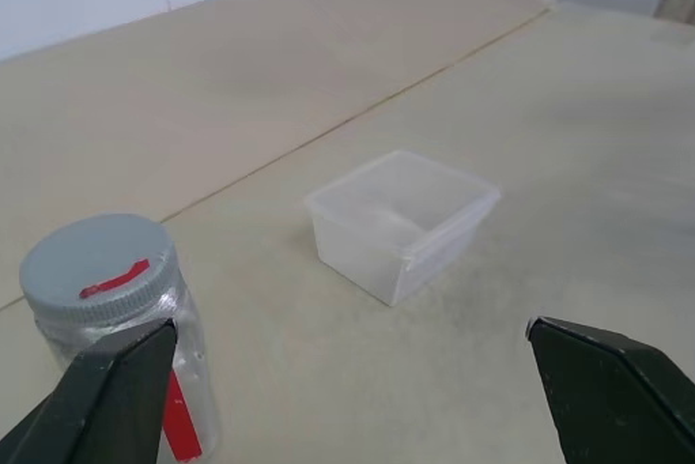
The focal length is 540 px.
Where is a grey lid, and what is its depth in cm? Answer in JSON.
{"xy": [94, 251], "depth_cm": 16.4}
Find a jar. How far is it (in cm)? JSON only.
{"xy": [104, 275], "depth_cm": 15.6}
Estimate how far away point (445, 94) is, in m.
0.476
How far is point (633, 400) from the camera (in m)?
0.073
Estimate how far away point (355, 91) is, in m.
0.464
